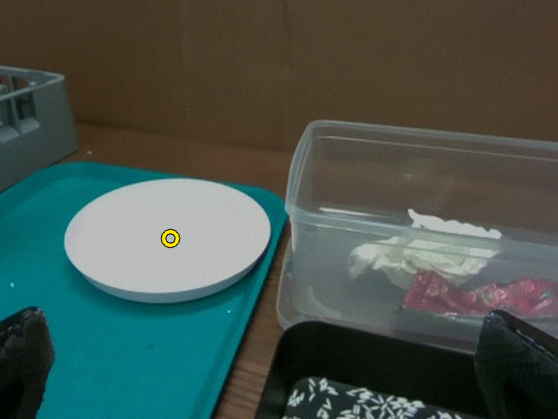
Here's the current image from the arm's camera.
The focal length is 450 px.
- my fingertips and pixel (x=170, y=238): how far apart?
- 0.346 meters
